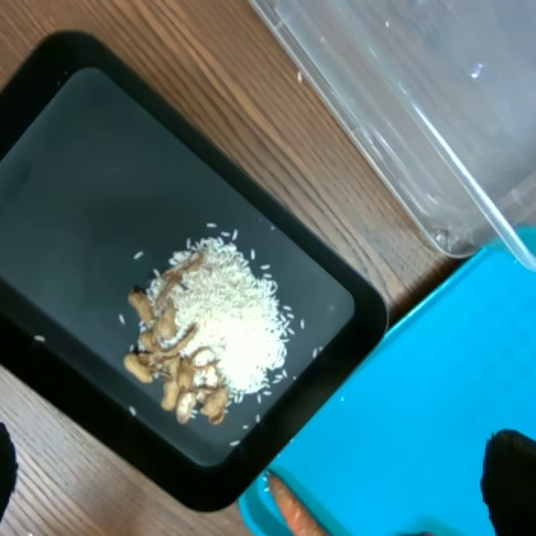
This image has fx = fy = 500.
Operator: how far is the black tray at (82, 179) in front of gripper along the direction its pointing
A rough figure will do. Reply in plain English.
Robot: 248 mm forward.
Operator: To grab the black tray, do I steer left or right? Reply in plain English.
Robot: That's left.
